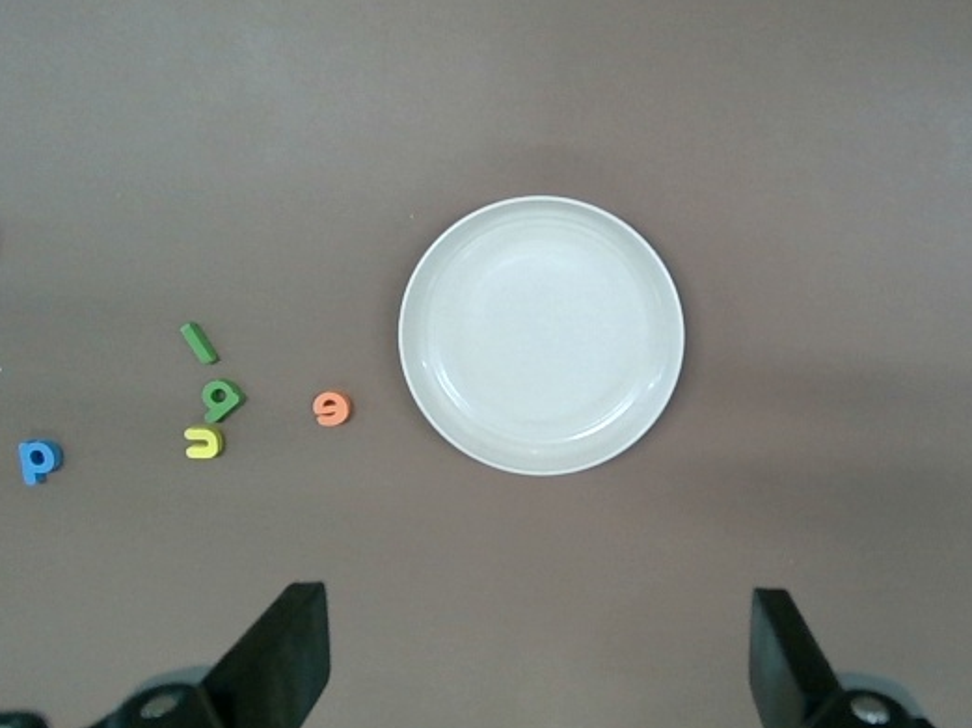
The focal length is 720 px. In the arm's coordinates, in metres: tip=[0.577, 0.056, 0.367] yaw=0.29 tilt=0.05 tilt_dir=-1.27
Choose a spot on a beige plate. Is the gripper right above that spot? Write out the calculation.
Beige plate: at (542, 334)
Spot straight below the gripper: (572, 341)
Gap right in the picture ≈ -0.022 m
Gap up in the picture ≈ 0.006 m
Picture right, in the arm's axes = (cos(yaw), sin(yaw)) = (cos(0.29), sin(0.29)) = (0.958, 0.286)
Picture up, in the arm's axes = (-sin(yaw), cos(yaw)) = (-0.286, 0.958)
Move = gap right × picture right + gap up × picture up = -0.022 × (0.958, 0.286) + 0.006 × (-0.286, 0.958) = (-0.023, -0.001) m
Goal = tip + move = (0.577, 0.056) + (-0.023, -0.001) = (0.554, 0.055) m
Distance to move = √((-0.023)² + (-0.001)²) = 0.023 m
Lined up (within 0.02 m)? 0.023 ≥ 0.02, so no
